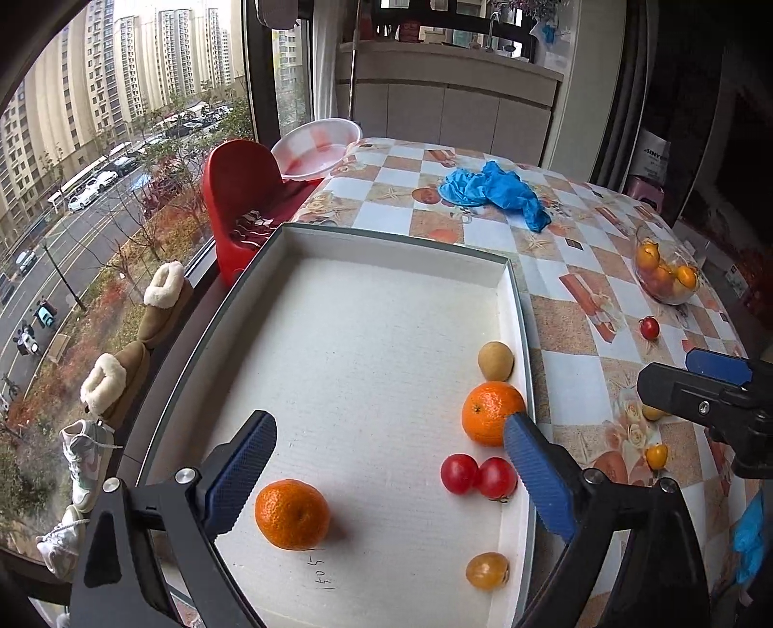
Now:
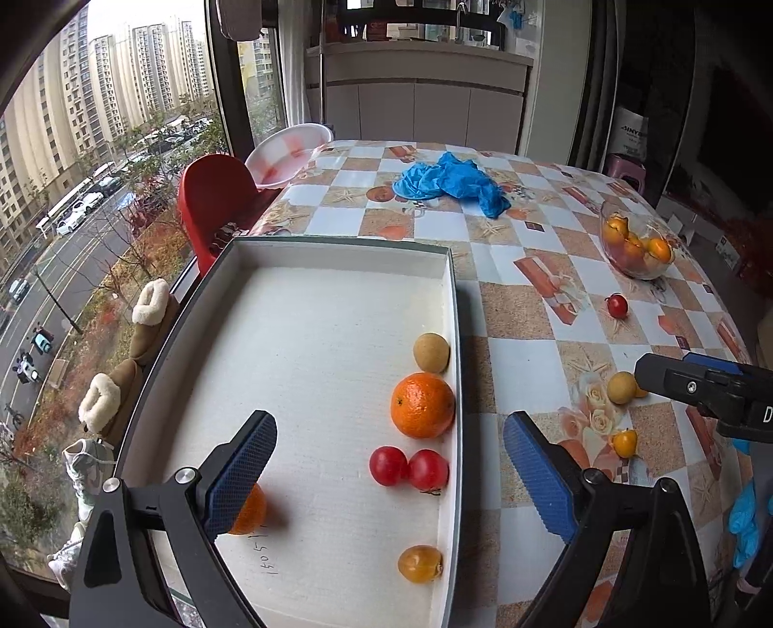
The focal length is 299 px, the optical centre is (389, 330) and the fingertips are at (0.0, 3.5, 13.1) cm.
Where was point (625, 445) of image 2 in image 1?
[657, 458]
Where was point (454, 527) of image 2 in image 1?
[527, 534]
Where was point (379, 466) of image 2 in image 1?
[452, 474]
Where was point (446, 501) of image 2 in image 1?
[512, 508]
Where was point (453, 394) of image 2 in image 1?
[525, 404]
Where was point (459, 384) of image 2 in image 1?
[530, 394]
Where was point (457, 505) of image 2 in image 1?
[530, 512]
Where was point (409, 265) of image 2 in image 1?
[466, 271]
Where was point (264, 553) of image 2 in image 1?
[321, 568]
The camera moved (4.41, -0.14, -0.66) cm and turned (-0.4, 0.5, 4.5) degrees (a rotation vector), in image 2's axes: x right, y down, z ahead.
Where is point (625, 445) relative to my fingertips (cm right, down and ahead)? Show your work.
Match in image 1: (657, 458)
Lens distortion: too large to triangulate
Estimated depth ~ 15.2 cm
Right of the camera ~ 16.9 cm
Down from the camera ~ 8.2 cm
From the fingertips = (right, down, depth) - fingertips = (16.9, 8.2, 15.2) - (0.0, 3.5, 13.1) = (16.9, 4.7, 2.1) cm
If I closed now, would that point be between the fingertips? no
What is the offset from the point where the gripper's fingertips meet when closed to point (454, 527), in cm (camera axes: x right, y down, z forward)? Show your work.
Match in image 1: (527, 534)
Lens distortion: too large to triangulate
Estimated depth ~ 11.9 cm
Right of the camera ~ 3.1 cm
Down from the camera ~ 9.5 cm
From the fingertips = (right, down, depth) - fingertips = (3.1, 9.5, 11.9) - (0.0, 3.5, 13.1) = (3.1, 6.0, -1.2) cm
If I closed now, would that point be between the fingertips? no
